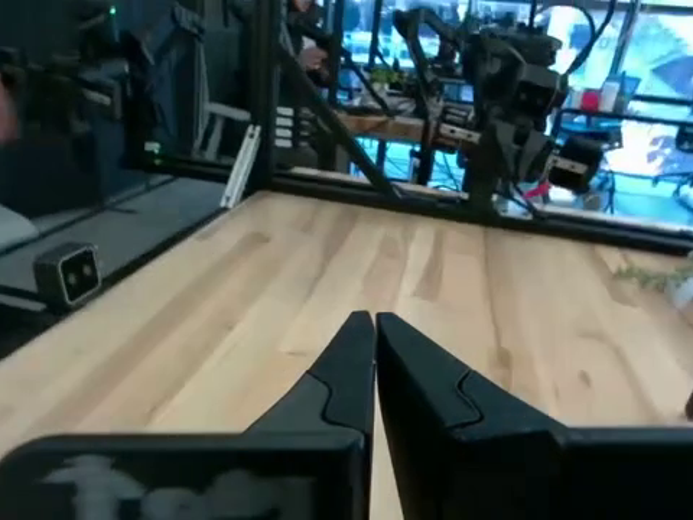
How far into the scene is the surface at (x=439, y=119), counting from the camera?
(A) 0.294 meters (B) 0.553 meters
(B)
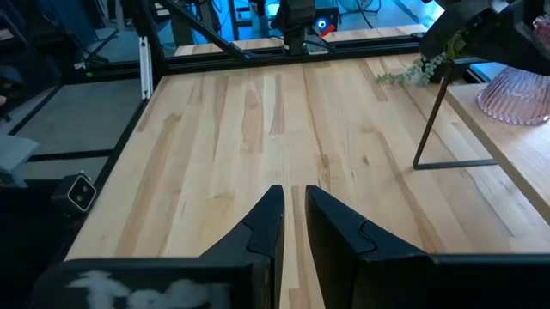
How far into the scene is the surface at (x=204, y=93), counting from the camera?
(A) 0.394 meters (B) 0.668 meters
(B)
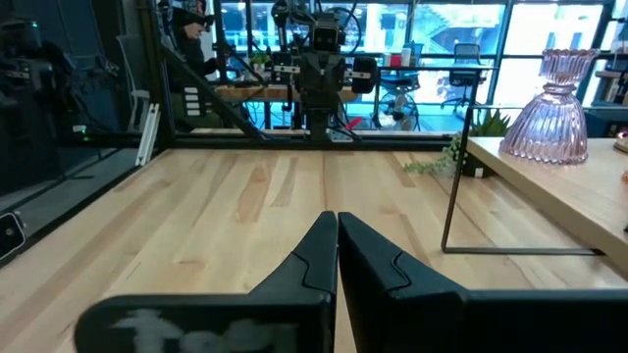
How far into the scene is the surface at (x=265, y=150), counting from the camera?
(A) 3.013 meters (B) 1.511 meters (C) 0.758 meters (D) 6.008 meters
(C)
